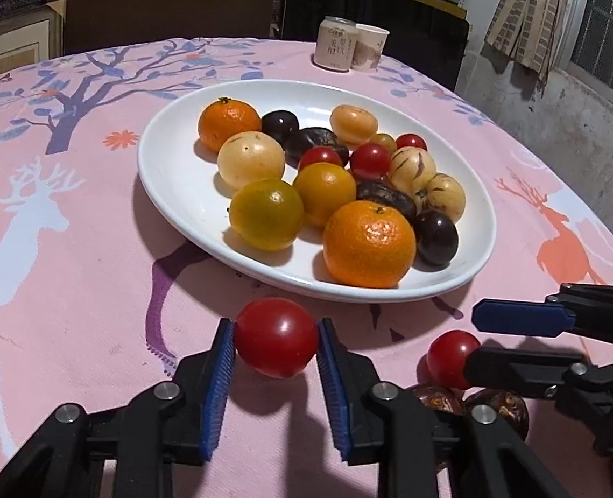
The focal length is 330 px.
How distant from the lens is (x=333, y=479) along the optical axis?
4.36 inches

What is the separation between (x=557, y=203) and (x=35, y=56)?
4.982ft

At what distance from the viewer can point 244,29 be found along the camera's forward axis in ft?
3.63

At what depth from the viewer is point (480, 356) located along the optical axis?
117 mm

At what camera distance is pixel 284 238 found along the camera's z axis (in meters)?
0.16

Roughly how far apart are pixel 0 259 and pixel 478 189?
34.2 centimetres

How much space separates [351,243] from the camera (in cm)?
14.9

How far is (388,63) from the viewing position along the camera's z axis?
23.86 inches

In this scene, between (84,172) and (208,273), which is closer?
(208,273)

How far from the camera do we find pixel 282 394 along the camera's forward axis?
13.4cm

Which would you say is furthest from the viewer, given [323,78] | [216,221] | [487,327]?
[323,78]

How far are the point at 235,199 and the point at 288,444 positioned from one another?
116mm

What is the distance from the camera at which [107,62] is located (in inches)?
15.39

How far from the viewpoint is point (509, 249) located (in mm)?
246

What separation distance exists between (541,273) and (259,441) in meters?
0.26

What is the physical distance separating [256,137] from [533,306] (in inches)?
7.39

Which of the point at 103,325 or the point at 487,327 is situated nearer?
the point at 103,325

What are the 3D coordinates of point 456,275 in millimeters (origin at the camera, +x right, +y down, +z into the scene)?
(80, 14, 163)

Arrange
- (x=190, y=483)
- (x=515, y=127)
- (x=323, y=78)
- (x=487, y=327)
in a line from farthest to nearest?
(x=515, y=127)
(x=323, y=78)
(x=487, y=327)
(x=190, y=483)

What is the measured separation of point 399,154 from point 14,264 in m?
0.27

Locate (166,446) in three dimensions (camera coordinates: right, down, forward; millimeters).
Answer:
(-31, 45, 61)

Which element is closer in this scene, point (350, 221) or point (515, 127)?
point (350, 221)

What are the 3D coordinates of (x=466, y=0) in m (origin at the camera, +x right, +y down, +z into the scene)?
(0.935, -1.363, 1.297)
